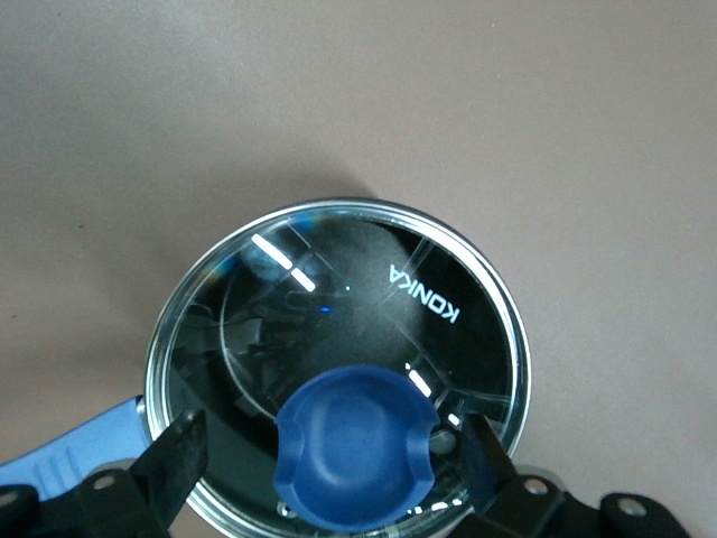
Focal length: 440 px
Reading the image from its right edge, does the blue handle come later than the blue knob?

yes

Gripper yanks the blue handle sideways, camera view: which way does it go, left or right?

right

